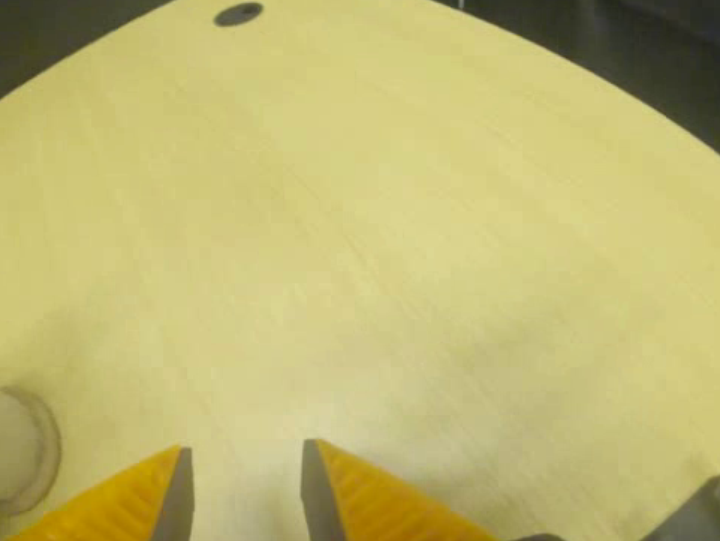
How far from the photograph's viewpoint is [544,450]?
8.07 inches

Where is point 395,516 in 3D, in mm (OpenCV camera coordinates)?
(13, 69, 107)

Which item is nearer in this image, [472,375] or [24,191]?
[472,375]

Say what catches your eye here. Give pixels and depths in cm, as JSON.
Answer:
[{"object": "thin round disc", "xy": [47, 453], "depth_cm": 21.0}]

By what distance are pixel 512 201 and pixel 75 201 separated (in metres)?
0.316

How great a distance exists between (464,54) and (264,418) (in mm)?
338

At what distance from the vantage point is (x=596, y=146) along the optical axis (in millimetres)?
292

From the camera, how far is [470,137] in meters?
0.307

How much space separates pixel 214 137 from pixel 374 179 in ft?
0.440

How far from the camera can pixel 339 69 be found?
36.3 centimetres

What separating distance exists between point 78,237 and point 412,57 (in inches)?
12.15

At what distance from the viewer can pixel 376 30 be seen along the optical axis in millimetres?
388

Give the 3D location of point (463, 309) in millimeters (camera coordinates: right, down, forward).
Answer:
(55, 23, 247)

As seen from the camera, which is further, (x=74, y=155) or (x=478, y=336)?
(x=74, y=155)

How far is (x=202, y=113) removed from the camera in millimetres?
356

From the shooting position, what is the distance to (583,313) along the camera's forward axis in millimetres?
238

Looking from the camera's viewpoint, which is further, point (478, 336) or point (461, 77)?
point (461, 77)

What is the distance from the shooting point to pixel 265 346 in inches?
9.73
